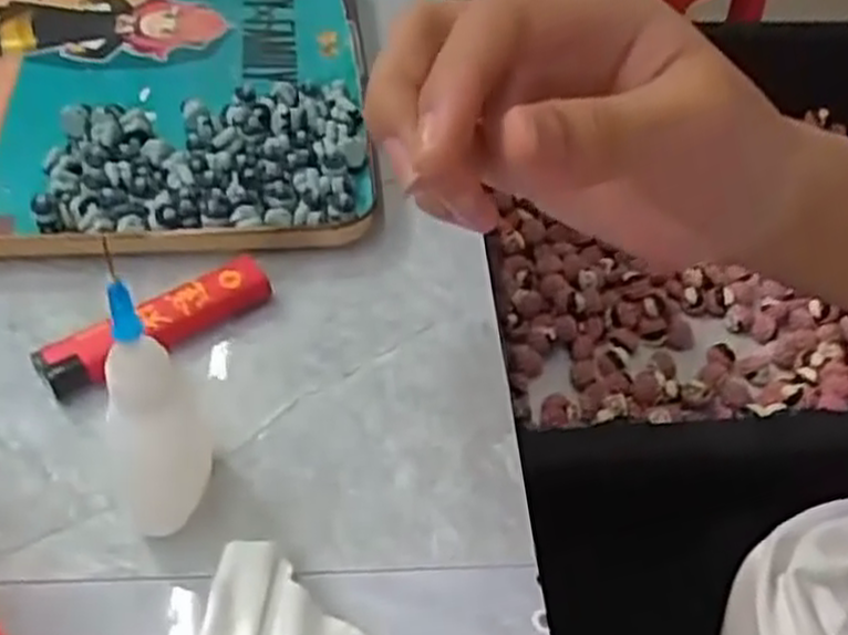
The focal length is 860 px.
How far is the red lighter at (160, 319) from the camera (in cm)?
28.7
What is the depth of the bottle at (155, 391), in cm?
21.9
